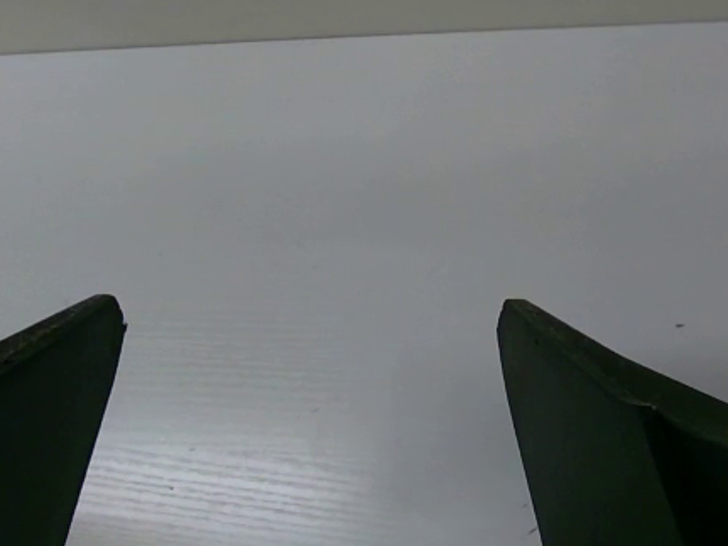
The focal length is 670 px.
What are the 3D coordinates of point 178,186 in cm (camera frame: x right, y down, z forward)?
(-12.0, -5.6, 41.9)

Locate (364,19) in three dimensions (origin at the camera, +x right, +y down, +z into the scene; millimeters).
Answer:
(0, -159, 406)

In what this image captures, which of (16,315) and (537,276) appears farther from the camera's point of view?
(16,315)

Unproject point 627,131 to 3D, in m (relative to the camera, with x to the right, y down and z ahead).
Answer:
(0.154, -0.084, 0.390)

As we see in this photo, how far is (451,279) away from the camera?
0.383 meters

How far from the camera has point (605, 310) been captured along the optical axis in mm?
368

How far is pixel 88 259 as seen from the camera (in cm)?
41.5

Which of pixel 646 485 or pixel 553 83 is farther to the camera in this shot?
pixel 553 83

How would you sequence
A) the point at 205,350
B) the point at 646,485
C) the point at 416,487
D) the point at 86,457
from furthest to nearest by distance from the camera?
the point at 205,350 → the point at 416,487 → the point at 86,457 → the point at 646,485

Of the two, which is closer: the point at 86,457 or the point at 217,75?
the point at 86,457

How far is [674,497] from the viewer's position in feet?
0.250

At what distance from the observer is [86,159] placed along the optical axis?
43.2 centimetres

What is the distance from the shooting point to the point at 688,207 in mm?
375

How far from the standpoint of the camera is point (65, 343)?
0.118 meters

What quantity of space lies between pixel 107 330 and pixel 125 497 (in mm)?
275

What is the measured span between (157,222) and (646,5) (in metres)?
0.323

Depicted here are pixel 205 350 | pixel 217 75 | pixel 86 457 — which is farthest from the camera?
pixel 217 75

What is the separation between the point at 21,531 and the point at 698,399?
0.337ft

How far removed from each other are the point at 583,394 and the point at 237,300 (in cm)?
31.4

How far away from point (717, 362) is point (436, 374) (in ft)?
0.475

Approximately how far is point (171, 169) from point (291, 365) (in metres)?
0.151

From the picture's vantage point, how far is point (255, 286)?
397 mm

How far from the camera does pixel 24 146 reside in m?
0.441
